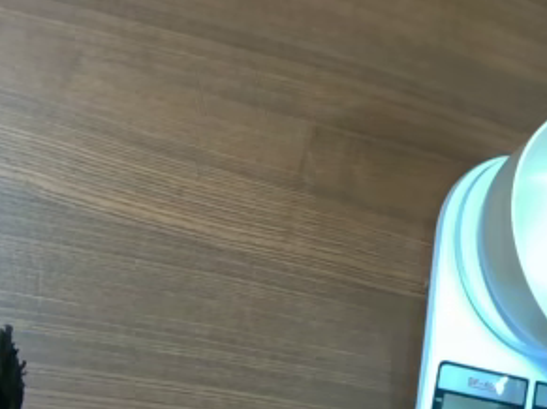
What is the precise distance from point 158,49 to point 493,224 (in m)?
0.246

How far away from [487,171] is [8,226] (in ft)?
1.001

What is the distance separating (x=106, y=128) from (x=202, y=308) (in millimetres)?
128

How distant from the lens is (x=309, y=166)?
0.422 m

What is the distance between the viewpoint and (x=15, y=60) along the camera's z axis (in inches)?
15.25

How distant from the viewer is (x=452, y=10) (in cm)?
49.3

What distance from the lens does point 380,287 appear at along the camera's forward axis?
413 millimetres

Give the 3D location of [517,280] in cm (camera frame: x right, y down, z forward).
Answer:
(13.5, 4.2, 33.2)

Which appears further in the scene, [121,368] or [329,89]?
[329,89]

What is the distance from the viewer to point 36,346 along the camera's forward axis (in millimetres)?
352

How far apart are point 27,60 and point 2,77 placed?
0.018 metres

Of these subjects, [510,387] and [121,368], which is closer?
[121,368]

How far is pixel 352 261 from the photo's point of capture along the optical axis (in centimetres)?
41.2

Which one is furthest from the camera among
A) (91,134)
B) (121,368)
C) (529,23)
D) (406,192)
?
(529,23)

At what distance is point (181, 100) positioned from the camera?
410mm

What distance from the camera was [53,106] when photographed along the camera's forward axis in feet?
1.268

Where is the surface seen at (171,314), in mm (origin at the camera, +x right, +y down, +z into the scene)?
(-59, 65, 374)

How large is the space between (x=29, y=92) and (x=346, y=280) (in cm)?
23.5

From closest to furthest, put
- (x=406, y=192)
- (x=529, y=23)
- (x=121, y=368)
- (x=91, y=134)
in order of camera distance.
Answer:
(x=121, y=368)
(x=91, y=134)
(x=406, y=192)
(x=529, y=23)

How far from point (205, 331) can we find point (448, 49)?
0.291m

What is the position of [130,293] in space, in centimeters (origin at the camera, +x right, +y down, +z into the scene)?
(-8.3, 5.2, 37.1)

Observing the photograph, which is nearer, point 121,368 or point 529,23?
point 121,368

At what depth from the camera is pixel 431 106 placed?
0.461 meters
